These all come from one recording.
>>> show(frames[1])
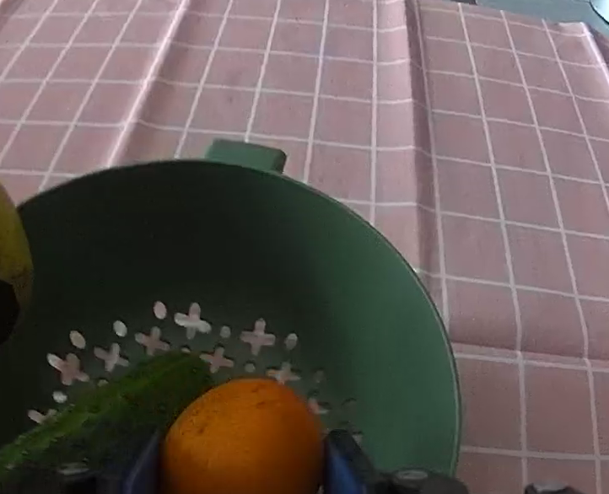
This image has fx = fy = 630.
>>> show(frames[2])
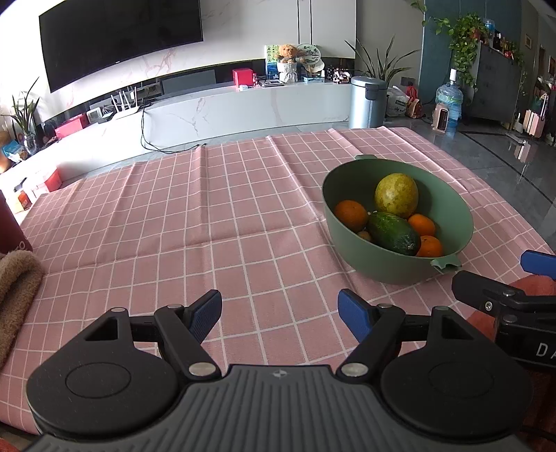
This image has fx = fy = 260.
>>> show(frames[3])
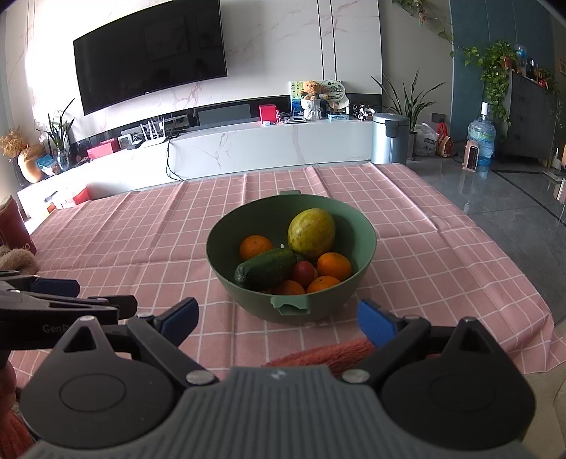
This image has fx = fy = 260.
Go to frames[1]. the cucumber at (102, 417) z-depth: 0.194 m
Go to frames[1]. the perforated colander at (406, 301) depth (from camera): 0.225 m
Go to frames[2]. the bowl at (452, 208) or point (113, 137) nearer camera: The bowl at (452, 208)
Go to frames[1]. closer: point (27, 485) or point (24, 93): Point (27, 485)
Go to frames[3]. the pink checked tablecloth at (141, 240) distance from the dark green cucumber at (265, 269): 0.332 m
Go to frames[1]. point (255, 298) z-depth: 0.284 m
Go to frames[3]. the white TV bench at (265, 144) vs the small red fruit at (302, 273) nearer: The small red fruit
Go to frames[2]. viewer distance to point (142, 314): 0.269 m
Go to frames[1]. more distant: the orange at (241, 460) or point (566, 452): Point (566, 452)
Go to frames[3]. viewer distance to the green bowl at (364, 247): 0.312 m
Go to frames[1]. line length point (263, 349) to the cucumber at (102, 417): 0.103 m
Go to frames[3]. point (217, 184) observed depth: 0.640 m
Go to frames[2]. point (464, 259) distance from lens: 0.309 m
